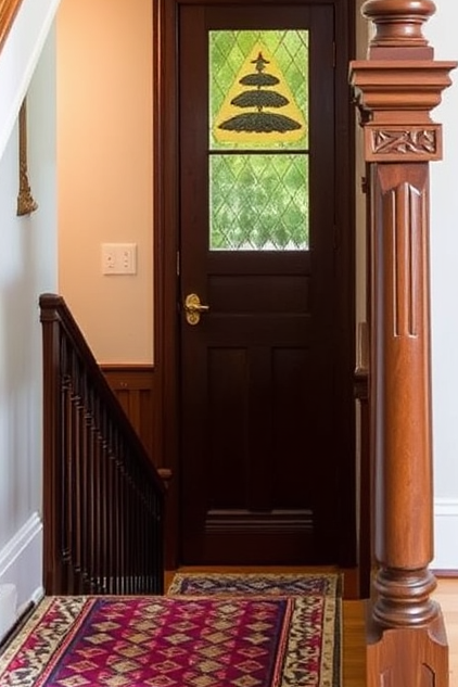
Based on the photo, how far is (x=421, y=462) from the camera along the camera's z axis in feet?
7.77

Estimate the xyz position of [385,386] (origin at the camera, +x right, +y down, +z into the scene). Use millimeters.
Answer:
(302, 83, 2364)

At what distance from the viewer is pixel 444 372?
3.84 m

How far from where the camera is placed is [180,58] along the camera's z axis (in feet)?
18.2

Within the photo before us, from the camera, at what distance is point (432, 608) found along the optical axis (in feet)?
7.94

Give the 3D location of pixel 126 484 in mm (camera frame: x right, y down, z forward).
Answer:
(-391, 535, 4879)

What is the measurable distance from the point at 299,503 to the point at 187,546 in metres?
0.56

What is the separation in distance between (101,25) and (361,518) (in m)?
2.87

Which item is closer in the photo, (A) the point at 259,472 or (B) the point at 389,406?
(B) the point at 389,406

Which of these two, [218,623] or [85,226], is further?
[85,226]

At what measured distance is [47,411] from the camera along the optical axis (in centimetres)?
395

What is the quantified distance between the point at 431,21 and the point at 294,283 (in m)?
2.07

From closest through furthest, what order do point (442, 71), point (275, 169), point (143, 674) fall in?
1. point (442, 71)
2. point (143, 674)
3. point (275, 169)

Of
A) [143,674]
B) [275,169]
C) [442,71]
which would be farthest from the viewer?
[275,169]

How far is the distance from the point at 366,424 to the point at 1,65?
1451mm

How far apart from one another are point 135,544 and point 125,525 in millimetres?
197

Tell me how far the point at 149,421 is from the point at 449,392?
2207 mm

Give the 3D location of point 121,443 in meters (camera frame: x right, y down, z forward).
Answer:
(-0.40, 0.37, 4.75)

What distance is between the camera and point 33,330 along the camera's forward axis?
3890 millimetres

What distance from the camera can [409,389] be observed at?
2352 millimetres

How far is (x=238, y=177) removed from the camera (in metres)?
5.60

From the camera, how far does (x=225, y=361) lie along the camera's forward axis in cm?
573
